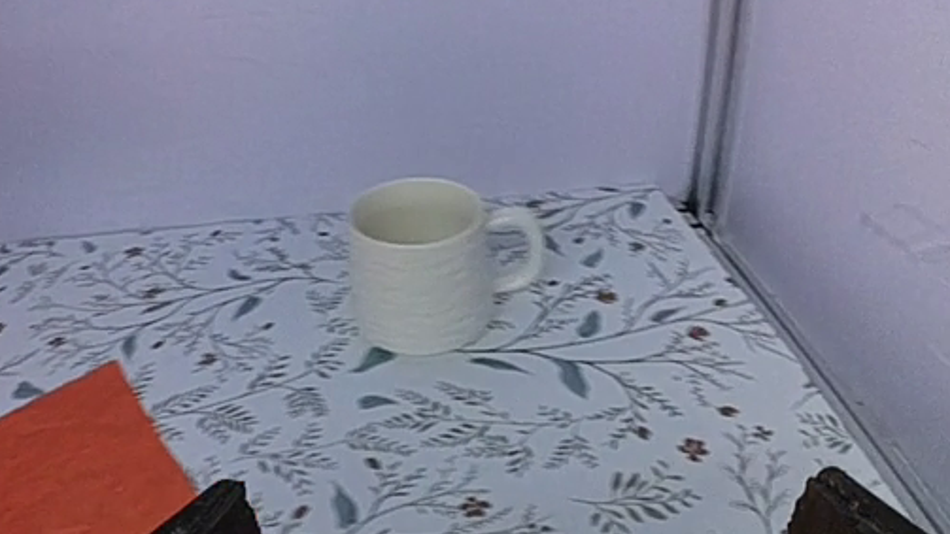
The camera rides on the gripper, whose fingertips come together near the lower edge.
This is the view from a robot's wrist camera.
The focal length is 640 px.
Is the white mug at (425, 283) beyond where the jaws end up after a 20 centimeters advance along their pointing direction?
yes
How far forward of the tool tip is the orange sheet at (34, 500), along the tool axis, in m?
Depth-wise, along the approach, the orange sheet at (34, 500) lies in front of the fingers by 0.107 meters.
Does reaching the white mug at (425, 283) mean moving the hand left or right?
In this image, the white mug at (425, 283) sits on the gripper's left.
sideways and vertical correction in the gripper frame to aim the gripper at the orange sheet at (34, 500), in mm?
The sideways and vertical offset from the gripper's axis to the orange sheet at (34, 500) is 282 millimeters left and 191 millimeters down.
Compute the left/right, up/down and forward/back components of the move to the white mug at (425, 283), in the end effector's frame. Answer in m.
In the gripper frame, the offset from the fingertips to the white mug at (425, 283) is 0.056 meters left, 0.126 meters down and 0.260 meters forward.
